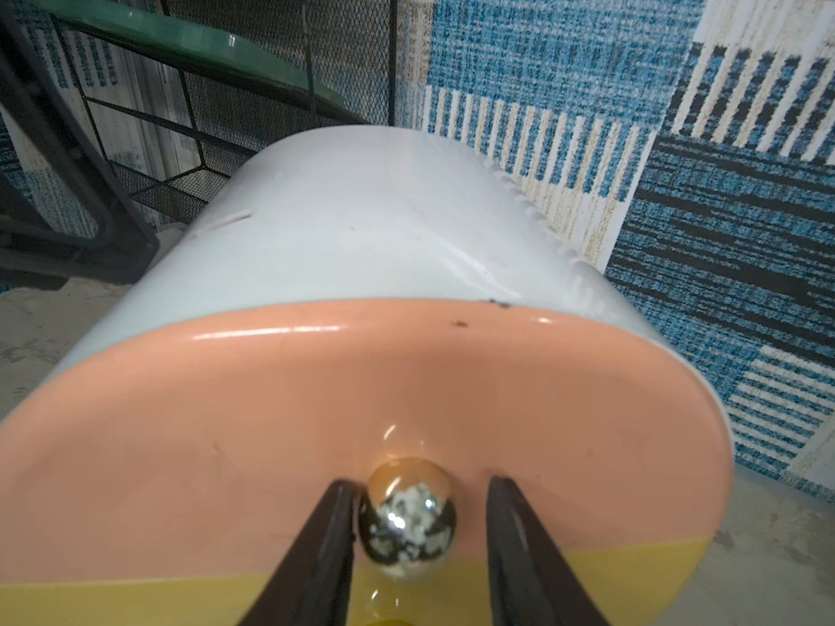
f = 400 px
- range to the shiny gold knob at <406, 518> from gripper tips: 1 cm
